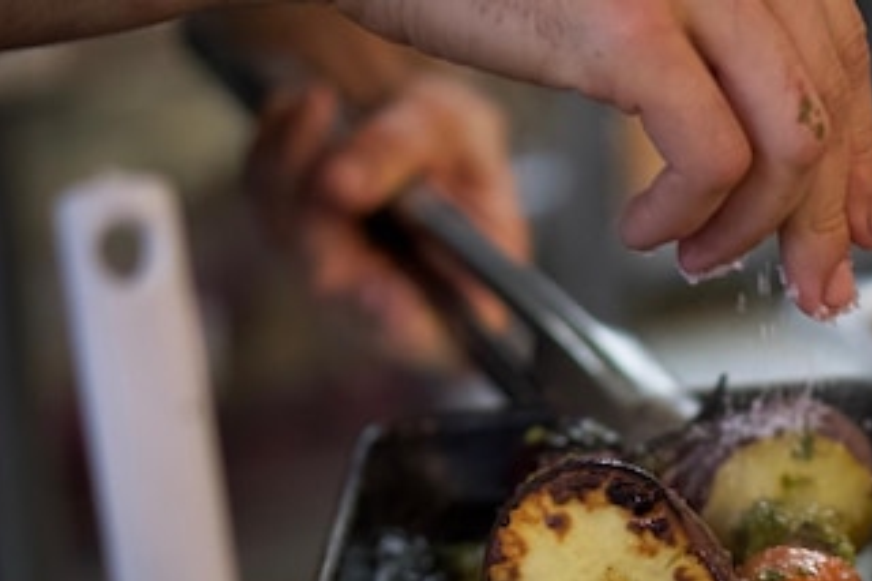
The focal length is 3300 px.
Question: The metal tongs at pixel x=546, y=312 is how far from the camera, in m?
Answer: 1.116 m

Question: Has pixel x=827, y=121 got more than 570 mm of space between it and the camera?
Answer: yes

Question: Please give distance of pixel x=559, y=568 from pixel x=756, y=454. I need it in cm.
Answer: 12.6 cm

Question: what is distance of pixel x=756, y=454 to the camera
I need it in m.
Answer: 0.974 m

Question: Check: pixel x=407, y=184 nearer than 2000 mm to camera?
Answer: yes

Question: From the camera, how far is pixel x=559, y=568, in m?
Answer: 0.865 m

